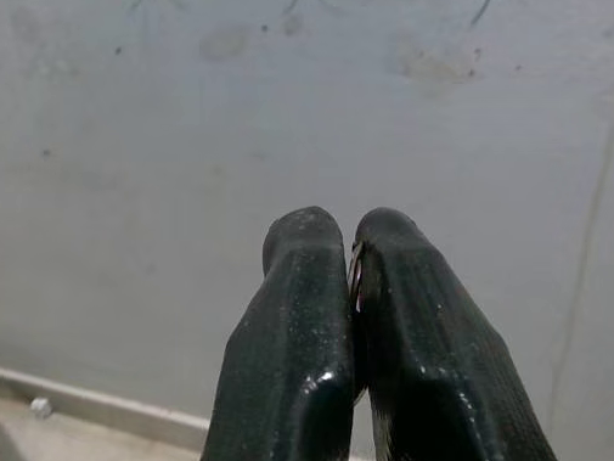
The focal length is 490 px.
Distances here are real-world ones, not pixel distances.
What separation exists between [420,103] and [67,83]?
0.57m

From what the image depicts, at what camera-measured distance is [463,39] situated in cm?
58.3

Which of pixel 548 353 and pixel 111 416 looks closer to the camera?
pixel 548 353

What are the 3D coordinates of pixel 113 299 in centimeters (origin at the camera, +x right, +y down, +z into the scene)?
(-36.8, 13.2, 94.9)

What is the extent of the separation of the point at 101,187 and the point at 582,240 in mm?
754

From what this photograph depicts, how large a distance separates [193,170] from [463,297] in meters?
0.76

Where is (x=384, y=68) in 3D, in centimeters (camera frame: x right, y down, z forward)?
(10.1, -21.0, 63.1)

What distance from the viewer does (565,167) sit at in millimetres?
604

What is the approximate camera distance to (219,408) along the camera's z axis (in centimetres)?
6.4

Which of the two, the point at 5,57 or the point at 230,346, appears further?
the point at 5,57

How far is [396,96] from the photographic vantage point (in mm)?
640

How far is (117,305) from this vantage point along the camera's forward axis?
0.95 m

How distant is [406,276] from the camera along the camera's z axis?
0.222ft

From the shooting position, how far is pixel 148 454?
3.406 ft

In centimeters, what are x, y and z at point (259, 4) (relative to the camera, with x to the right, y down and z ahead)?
(-6.4, -30.4, 65.1)

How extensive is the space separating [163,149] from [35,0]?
1.028ft

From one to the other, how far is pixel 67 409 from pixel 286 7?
1007 millimetres

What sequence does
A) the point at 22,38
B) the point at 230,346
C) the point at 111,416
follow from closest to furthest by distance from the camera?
the point at 230,346 < the point at 22,38 < the point at 111,416

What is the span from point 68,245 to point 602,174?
2.888ft

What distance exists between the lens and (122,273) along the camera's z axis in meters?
0.91

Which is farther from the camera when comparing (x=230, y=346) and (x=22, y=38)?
(x=22, y=38)

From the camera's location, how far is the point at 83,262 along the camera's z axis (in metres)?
0.93

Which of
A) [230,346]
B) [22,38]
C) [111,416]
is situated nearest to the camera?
[230,346]
